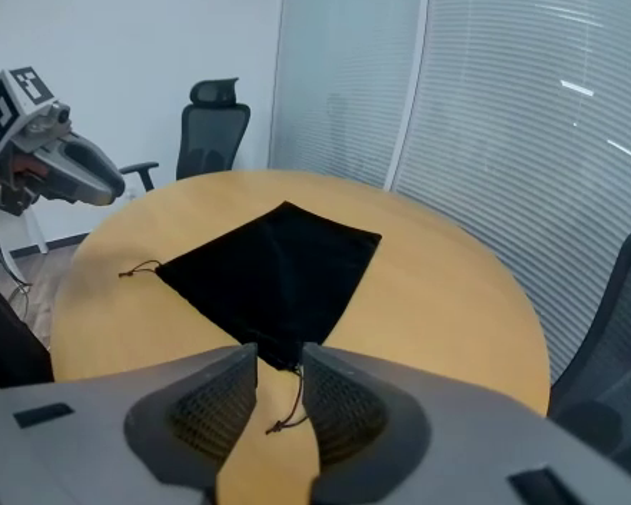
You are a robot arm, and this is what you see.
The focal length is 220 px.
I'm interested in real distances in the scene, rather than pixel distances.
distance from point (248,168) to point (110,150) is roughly 101.4 cm
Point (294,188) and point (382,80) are 59.1 cm apart.
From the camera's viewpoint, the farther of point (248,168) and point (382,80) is point (248,168).
